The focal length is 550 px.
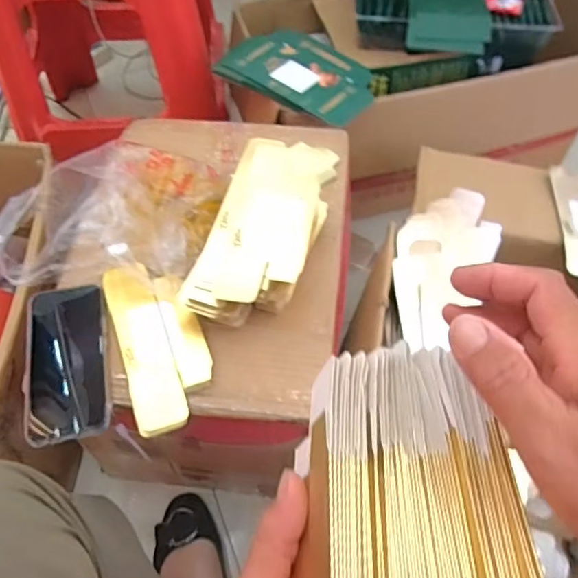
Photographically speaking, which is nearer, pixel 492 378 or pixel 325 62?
pixel 492 378

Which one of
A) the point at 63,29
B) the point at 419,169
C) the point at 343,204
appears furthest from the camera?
the point at 63,29

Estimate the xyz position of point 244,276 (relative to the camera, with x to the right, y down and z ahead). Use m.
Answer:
(-0.043, -0.012, 0.526)

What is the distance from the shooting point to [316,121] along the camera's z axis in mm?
763

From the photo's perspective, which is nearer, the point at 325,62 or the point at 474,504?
the point at 474,504

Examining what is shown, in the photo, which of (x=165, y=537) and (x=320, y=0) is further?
(x=320, y=0)

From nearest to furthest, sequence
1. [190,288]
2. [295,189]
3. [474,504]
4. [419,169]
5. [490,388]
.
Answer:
1. [490,388]
2. [474,504]
3. [190,288]
4. [295,189]
5. [419,169]

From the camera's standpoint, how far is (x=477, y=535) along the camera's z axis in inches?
9.79

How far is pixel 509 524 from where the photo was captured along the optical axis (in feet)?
0.816

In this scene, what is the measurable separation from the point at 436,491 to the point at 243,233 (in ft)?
1.141

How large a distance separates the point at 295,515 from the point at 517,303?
0.496 ft

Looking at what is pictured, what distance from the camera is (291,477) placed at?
0.277 m

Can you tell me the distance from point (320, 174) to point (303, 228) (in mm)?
159

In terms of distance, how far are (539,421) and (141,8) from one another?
777 millimetres

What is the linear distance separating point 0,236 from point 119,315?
0.450 ft

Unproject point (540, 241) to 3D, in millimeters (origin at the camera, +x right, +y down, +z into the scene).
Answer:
(320, -60, 699)

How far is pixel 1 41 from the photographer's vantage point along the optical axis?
31.06 inches

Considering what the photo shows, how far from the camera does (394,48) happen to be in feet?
2.766

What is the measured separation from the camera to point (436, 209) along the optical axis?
71.4 cm

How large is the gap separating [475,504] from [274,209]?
0.373 m

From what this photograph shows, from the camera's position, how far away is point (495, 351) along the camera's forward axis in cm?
23.7

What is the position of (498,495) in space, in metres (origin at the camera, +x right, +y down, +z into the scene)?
(0.098, 0.096, 0.256)

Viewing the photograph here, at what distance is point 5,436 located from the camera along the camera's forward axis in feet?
1.922
